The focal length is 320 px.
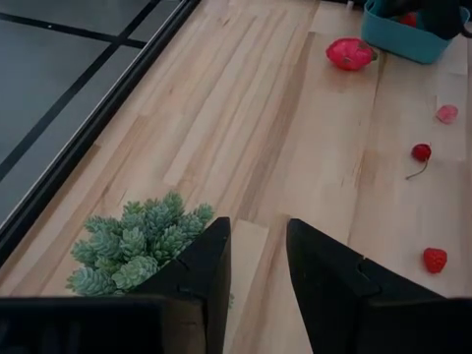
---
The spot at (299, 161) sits 17.8in from the camera.
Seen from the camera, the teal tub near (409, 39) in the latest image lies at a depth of 20.6in.
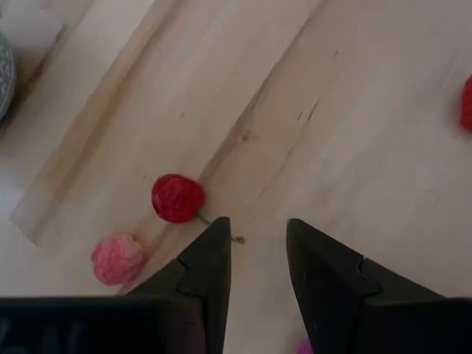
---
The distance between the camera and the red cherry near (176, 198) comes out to 6.2in.
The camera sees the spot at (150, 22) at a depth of 7.8in.
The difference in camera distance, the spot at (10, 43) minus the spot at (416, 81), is 2.6in.
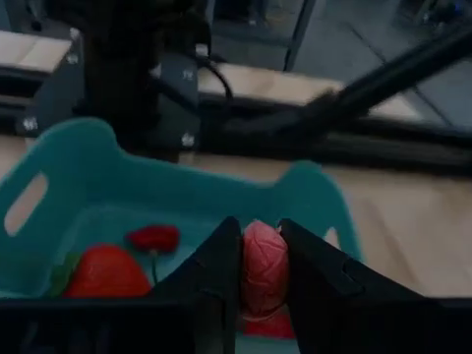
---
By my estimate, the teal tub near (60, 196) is 6.7in from the camera.
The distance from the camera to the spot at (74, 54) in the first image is 80.0in.
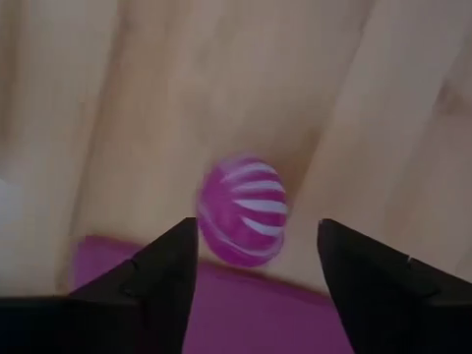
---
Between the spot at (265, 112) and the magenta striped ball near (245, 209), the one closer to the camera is the magenta striped ball near (245, 209).
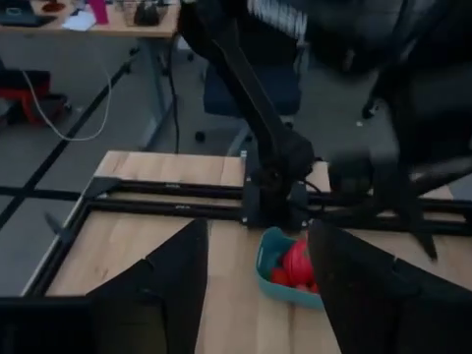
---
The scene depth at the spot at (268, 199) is 22.3in.
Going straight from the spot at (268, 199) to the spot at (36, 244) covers 61.0in.
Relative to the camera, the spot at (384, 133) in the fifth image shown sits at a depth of 92.3in.
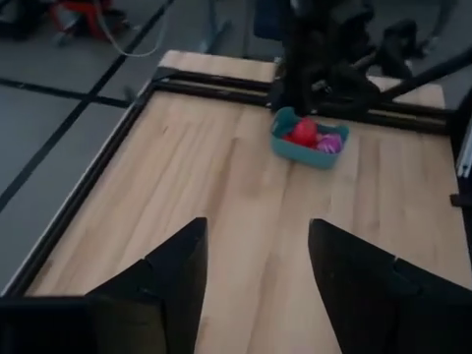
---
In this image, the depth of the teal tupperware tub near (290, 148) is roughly 26.2in.
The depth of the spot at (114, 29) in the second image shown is 8.0in.
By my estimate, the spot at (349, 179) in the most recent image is 26.1in from the camera.
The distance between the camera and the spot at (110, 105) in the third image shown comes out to 9.2in.
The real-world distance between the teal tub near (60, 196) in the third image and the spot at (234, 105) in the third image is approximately 7.2in.
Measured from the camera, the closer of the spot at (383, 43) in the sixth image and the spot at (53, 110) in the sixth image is the spot at (383, 43) in the sixth image.
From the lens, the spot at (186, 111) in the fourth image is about 7.7in away.
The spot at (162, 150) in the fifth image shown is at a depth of 86.9in.
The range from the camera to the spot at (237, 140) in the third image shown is 10.6in.
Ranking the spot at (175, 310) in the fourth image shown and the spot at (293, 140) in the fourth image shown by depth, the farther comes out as the spot at (293, 140) in the fourth image shown.
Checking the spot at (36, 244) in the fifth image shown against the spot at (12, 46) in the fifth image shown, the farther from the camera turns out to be the spot at (12, 46) in the fifth image shown.
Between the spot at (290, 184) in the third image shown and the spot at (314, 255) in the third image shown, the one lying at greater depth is the spot at (290, 184) in the third image shown.
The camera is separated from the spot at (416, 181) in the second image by 5.9in.
